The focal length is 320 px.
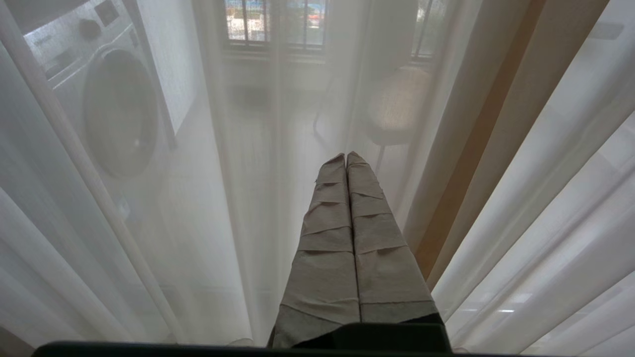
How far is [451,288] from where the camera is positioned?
661 millimetres

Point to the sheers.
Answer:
[223, 198]
